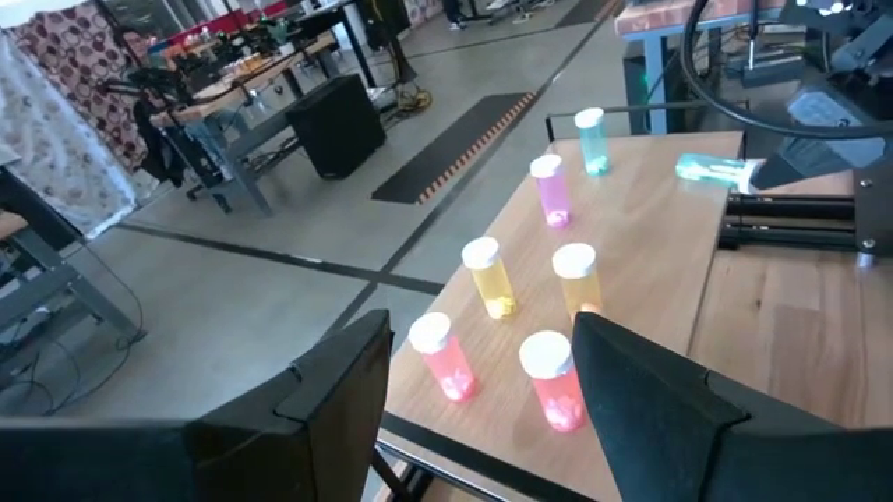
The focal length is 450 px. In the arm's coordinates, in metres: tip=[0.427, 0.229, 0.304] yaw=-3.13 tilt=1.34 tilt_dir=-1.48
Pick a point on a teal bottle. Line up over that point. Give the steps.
Teal bottle: pixel (590, 140)
Going straight down, the gripper lands: below the image
Gap right in the image ≈ 0.094 m
Gap up in the image ≈ 0.347 m
Image right, in the arm's axes = (cos(yaw), sin(yaw)) = (cos(-3.13), sin(-3.13)) = (-1.000, -0.012)
Image up, in the arm's axes = (-sin(yaw), cos(yaw)) = (0.012, -1.000)
Move = gap right × image right + gap up × image up = 0.094 × (-1.000, -0.012) + 0.347 × (0.012, -1.000) = (-0.090, -0.348) m
Goal = tip + move = (0.427, 0.229) + (-0.090, -0.348) = (0.337, -0.119) m
Length of the move = √((-0.090)² + (-0.348)²) = 0.359 m
Lined up already (within 0.02 m)? 0.359 ≥ 0.02, so no
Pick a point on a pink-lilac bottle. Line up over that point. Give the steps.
Pink-lilac bottle: pixel (550, 188)
Going straight down, the gripper lands: below the image
Gap right in the image ≈ 0.040 m
Gap up in the image ≈ 0.276 m
Image right, in the arm's axes = (cos(yaw), sin(yaw)) = (cos(-3.13), sin(-3.13)) = (-1.000, -0.012)
Image up, in the arm's axes = (-sin(yaw), cos(yaw)) = (0.012, -1.000)
Move = gap right × image right + gap up × image up = 0.040 × (-1.000, -0.012) + 0.276 × (0.012, -1.000) = (-0.037, -0.276) m
Goal = tip + move = (0.427, 0.229) + (-0.037, -0.276) = (0.390, -0.047) m
Length of the move = √((-0.037)² + (-0.276)²) = 0.278 m
Lined up already (within 0.02 m)? 0.278 ≥ 0.02, so no
